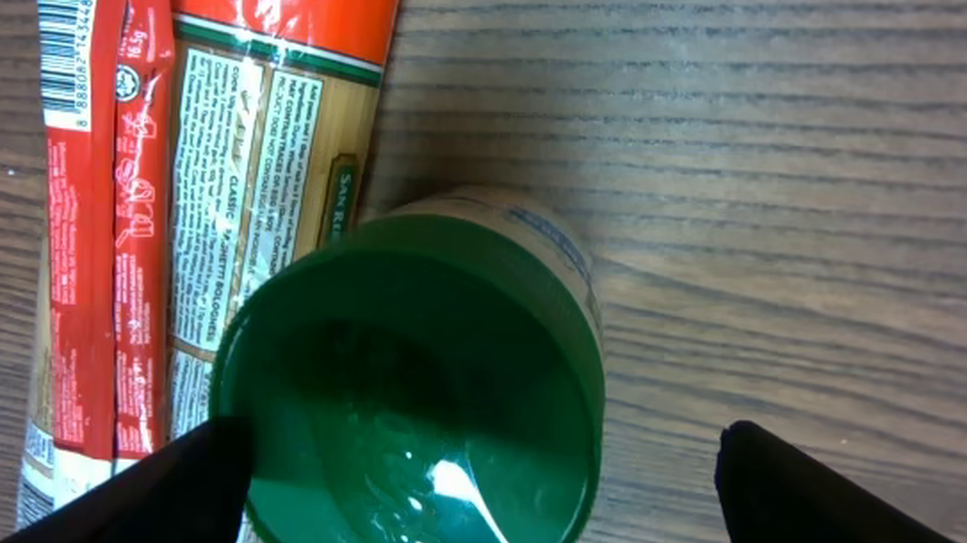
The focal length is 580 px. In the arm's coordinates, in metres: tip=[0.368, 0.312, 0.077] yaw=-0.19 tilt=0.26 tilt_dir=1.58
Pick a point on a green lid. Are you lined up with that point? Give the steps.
Green lid: pixel (408, 372)
Spot straight below the gripper: (486, 447)
Error right in the picture ~ -0.012 m
Error up in the picture ~ 0.014 m
Picture right, in the arm's axes = (cos(yaw), sin(yaw)) = (cos(-0.19), sin(-0.19)) = (0.982, -0.189)
Picture up, in the arm's axes = (-sin(yaw), cos(yaw)) = (0.189, 0.982)
Move = error right * picture right + error up * picture up = -0.012 * (0.982, -0.189) + 0.014 * (0.189, 0.982) = (-0.009, 0.016) m
Goal = tip + move = (0.368, 0.312) + (-0.009, 0.016) = (0.359, 0.328) m
Length of the move = sqrt((-0.009)**2 + 0.016**2) = 0.018 m
Lined up (within 0.02 m)? 0.018 < 0.02, so yes
